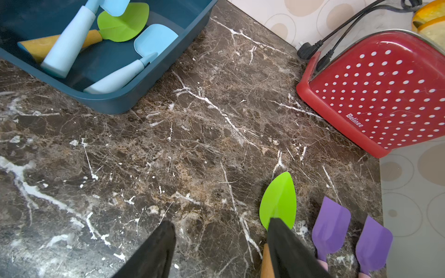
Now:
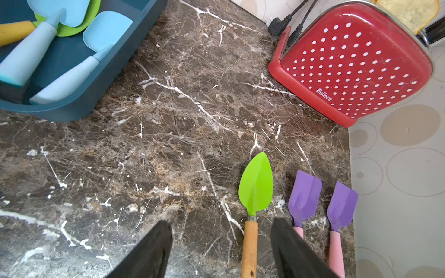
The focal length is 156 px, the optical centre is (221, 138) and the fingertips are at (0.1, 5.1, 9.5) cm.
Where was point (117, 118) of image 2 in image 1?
[151, 121]
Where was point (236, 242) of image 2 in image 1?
[253, 266]
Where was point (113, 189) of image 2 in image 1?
[138, 188]
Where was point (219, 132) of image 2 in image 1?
[243, 145]
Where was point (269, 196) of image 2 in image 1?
[291, 220]
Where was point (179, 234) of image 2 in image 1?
[195, 246]
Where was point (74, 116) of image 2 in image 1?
[117, 110]
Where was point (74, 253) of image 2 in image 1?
[94, 246]
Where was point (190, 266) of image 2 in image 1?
out of view
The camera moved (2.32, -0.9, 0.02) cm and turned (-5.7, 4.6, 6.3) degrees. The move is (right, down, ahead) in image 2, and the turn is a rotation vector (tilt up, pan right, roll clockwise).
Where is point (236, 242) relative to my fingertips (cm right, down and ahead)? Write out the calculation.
In image 1: (253, 266)
Lens distortion: small
Corrected for the turn = (253, 266) rotated by (5.7, -4.6, -6.3) degrees = (250, 237)
Parallax in x = 250 - 236 = 14 px
Pixels from centre = 250 - 221 = 29 px
Depth = (focal length * move right - pixels from centre * move ahead) / parallax = (156 * 2.32 - 29 * 0.02) / 14 = (361.92 - 0.58) / 14 = 361.34 / 14 = 25.8 cm
Right of the camera ≈ 2.4 cm
Down from the camera ≈ 16.2 cm
From the fingertips = (right, down, depth) - fingertips = (2.4, 16.2, 25.8) - (0.1, 5.1, 9.5) = (2.3, 11.1, 16.3) cm
Would closing now pinch that exact spot? no
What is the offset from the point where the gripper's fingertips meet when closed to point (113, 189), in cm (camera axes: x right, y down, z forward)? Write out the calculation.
In image 1: (138, 188)
Lens distortion: small
Corrected for the turn = (138, 188) rotated by (5.7, -4.6, -6.3) degrees = (129, 183)
Parallax in x = 129 - 113 = 16 px
Pixels from centre = 129 - 221 = -92 px
Depth = (focal length * move right - pixels from centre * move ahead) / parallax = (156 * 2.32 - (-92) * 0.02) / 16 = (361.92 - (-1.84)) / 16 = 363.76 / 16 = 22.7 cm
Right of the camera ≈ -15.8 cm
Down from the camera ≈ 7.0 cm
From the fingertips = (right, down, depth) - fingertips = (-15.8, 7.0, 22.7) - (0.1, 5.1, 9.5) = (-15.9, 1.9, 13.2) cm
Would closing now pinch that exact spot? no
